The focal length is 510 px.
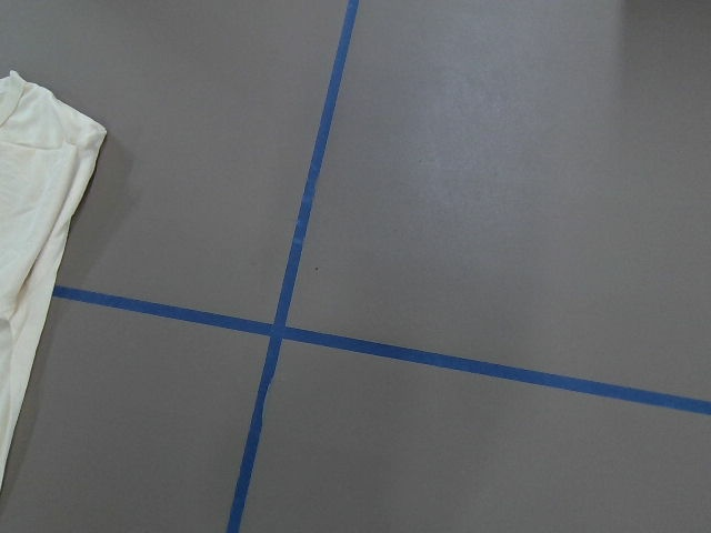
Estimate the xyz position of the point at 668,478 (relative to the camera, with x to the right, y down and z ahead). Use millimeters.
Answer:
(231, 158, 379)

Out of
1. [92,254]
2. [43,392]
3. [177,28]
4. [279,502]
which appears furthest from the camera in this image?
[177,28]

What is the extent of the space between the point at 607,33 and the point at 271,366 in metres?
0.42

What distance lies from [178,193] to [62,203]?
103 millimetres

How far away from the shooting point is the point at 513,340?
0.41 meters

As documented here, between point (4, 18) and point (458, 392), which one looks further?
point (4, 18)

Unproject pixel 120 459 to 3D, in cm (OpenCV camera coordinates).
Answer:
(-18.6, 15.3, 40.4)

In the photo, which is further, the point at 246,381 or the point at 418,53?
the point at 418,53

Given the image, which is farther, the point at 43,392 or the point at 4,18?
the point at 4,18

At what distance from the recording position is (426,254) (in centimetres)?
43.0

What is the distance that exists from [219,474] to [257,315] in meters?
0.13

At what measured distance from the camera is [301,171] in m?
0.46

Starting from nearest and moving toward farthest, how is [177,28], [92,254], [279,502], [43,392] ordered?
[279,502] → [43,392] → [92,254] → [177,28]

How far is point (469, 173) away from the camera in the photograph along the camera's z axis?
1.462 feet

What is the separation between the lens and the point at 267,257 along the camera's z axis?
0.44 meters

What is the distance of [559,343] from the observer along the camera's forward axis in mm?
407

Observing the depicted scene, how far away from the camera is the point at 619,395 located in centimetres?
39.5

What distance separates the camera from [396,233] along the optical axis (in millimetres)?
436

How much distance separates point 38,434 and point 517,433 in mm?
380

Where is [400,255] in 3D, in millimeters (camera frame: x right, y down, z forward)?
(37, -7, 431)

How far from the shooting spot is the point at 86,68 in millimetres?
495

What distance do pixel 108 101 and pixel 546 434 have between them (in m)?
0.48

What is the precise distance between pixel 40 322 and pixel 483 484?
0.38 m
